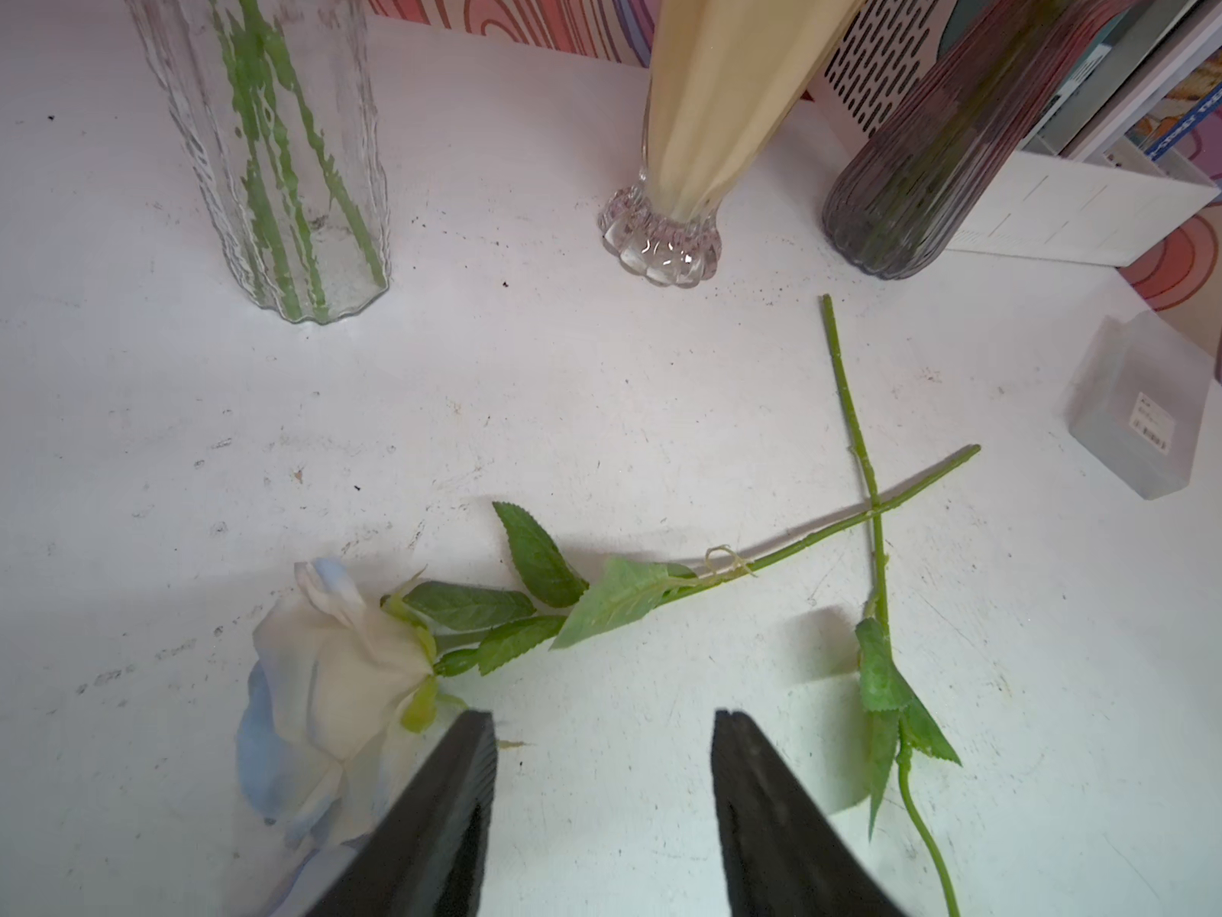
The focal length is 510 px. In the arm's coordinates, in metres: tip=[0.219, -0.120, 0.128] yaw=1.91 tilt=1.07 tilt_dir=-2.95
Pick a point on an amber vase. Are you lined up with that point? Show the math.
Amber vase: pixel (696, 121)
Where the gripper would land, going straight down: (517, 774)
Gap right in the picture ≈ 0.059 m
Gap up in the picture ≈ 0.280 m
Picture right, in the arm's axes = (cos(yaw), sin(yaw)) = (cos(1.91), sin(1.91)) = (-0.333, 0.943)
Picture up, in the arm's axes = (-sin(yaw), cos(yaw)) = (-0.943, -0.333)
Move = gap right * picture right + gap up * picture up = 0.059 * (-0.333, 0.943) + 0.280 * (-0.943, -0.333) = (-0.284, -0.038) m
New position = tip + move = (0.219, -0.120) + (-0.284, -0.038) = (-0.065, -0.158) m
Distance to move = sqrt((-0.284)^2 + (-0.038)^2) = 0.287 m
Lined up (within 0.02 m)? 0.287 >= 0.02, so no
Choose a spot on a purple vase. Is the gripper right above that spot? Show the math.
Purple vase: pixel (911, 184)
Where the gripper would land, going straight down: (517, 774)
Gap right in the picture ≈ 0.256 m
Gap up in the picture ≈ 0.359 m
Picture right, in the arm's axes = (cos(yaw), sin(yaw)) = (cos(1.91), sin(1.91)) = (-0.333, 0.943)
Picture up, in the arm's axes = (-sin(yaw), cos(yaw)) = (-0.943, -0.333)
Move = gap right * picture right + gap up * picture up = 0.256 * (-0.333, 0.943) + 0.359 * (-0.943, -0.333) = (-0.424, 0.122) m
New position = tip + move = (0.219, -0.120) + (-0.424, 0.122) = (-0.205, 0.002) m
Distance to move = sqrt((-0.424)^2 + 0.122^2) = 0.441 m
Lined up (within 0.02 m)? 0.441 >= 0.02, so no
